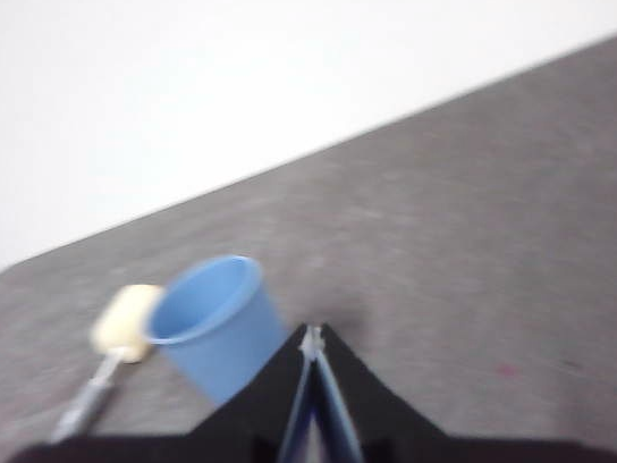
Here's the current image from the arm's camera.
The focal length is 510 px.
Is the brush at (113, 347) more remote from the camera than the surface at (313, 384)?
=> Yep.
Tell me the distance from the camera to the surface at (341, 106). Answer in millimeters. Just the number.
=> 756
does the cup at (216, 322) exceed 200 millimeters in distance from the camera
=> Yep.
